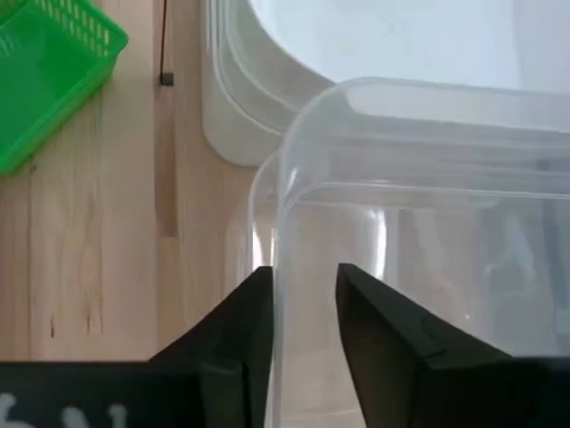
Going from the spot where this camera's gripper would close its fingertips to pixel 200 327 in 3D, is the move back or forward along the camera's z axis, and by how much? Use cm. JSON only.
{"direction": "back", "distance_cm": 4.2}

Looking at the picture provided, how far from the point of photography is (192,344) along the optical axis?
6.1 centimetres

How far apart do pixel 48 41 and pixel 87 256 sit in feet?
0.623

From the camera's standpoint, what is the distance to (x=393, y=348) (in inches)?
2.69

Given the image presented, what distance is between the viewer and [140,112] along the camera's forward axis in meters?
0.345

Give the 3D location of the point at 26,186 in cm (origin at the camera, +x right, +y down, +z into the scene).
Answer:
(-21.4, -2.3, 30.4)

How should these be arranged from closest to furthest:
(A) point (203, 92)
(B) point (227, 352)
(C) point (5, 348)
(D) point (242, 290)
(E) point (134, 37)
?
(B) point (227, 352) → (D) point (242, 290) → (A) point (203, 92) → (C) point (5, 348) → (E) point (134, 37)

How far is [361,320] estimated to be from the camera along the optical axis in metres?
0.083

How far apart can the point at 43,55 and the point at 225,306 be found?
347 millimetres

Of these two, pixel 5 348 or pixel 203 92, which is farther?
pixel 5 348

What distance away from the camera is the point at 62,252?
30.9 cm

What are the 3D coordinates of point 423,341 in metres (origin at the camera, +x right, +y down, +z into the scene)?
(0.023, 0.021, 0.064)

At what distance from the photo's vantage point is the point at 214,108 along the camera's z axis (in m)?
0.191

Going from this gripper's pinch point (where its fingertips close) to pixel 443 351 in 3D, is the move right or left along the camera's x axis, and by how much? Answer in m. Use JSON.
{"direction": "right", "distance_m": 0.020}

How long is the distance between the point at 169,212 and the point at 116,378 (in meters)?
0.324

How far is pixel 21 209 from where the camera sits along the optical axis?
30.1 cm

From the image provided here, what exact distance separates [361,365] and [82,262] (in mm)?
296

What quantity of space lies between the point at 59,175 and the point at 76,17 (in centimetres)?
13.0

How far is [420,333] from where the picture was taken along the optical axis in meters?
0.067

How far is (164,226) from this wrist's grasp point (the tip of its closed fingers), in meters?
0.258

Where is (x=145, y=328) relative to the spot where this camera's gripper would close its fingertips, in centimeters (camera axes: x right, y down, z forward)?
(-12.6, 8.0, 21.6)

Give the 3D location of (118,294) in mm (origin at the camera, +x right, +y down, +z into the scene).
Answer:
(-143, 69, 320)

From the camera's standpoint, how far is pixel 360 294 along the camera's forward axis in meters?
0.084

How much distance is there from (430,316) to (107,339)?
12.20 inches

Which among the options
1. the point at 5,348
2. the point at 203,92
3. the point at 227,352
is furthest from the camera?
the point at 5,348

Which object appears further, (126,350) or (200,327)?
(126,350)

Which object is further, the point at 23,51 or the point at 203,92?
the point at 23,51
